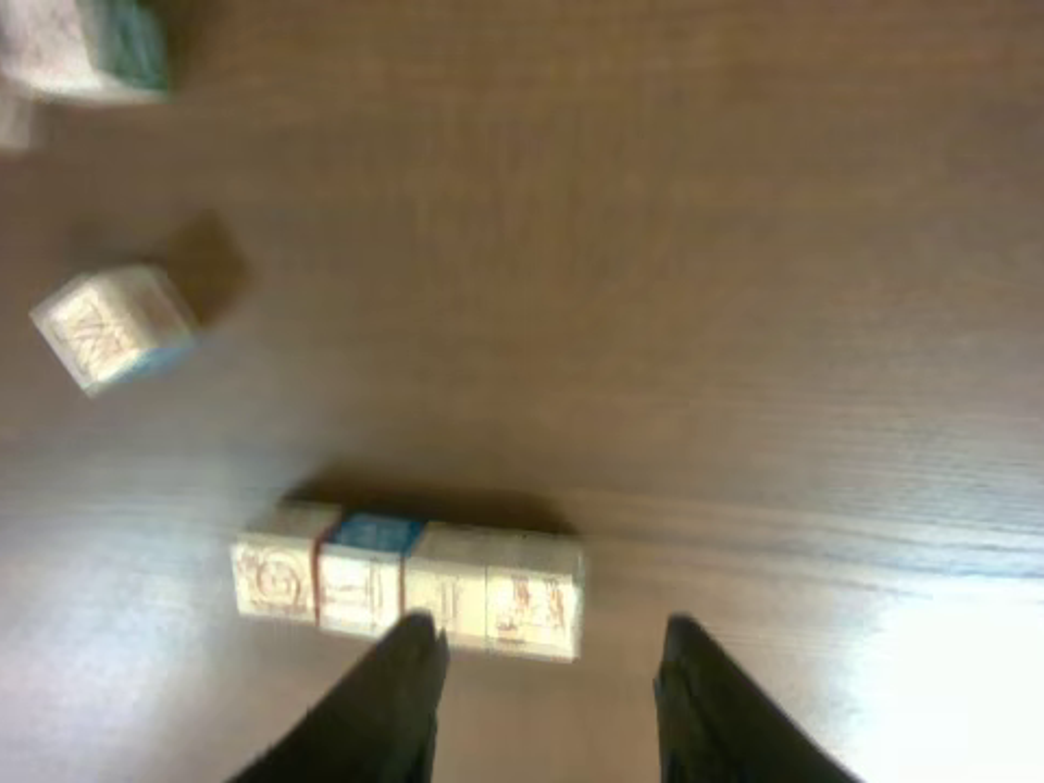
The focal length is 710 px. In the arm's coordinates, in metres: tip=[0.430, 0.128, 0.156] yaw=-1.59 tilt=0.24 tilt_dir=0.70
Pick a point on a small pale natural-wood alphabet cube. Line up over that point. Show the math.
Small pale natural-wood alphabet cube: at (277, 547)
Where the gripper would land: (619, 375)
Error right in the picture ≈ -0.120 m
Error up in the picture ≈ -0.062 m
Picture right, in the arm's axes = (cos(yaw), sin(yaw)) = (cos(-1.59), sin(-1.59)) = (-0.019, -1.000)
Picture up, in the arm's axes = (-sin(yaw), cos(yaw)) = (1.000, -0.019)
Move = error right · picture right + error up · picture up = -0.120 · (-0.019, -1.000) + (-0.062) · (1.000, -0.019) = (-0.060, 0.121) m
New position = tip + move = (0.430, 0.128) + (-0.060, 0.121) = (0.370, 0.249) m
Length of the move = √((-0.060)² + 0.121²) = 0.135 m
Lined up before the move (within 0.02 m)? 0.135 ≥ 0.02, so no
